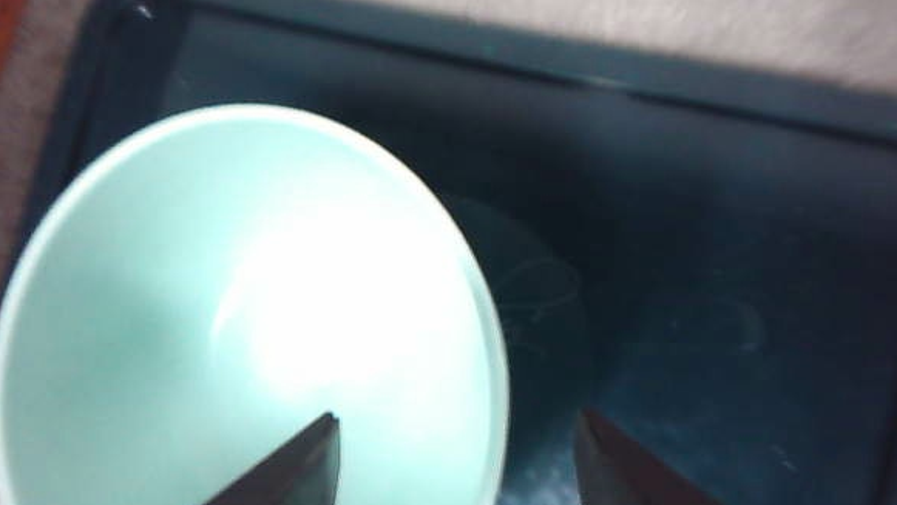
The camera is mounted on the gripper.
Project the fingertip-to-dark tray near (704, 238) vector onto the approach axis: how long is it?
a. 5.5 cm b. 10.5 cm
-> a
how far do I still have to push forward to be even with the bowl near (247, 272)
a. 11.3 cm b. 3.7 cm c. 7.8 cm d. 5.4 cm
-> c
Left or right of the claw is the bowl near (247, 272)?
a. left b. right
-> a
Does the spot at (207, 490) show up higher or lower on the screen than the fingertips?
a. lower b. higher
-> a
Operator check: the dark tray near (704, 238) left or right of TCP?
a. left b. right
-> b
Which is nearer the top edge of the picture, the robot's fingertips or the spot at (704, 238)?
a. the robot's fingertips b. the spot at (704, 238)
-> b
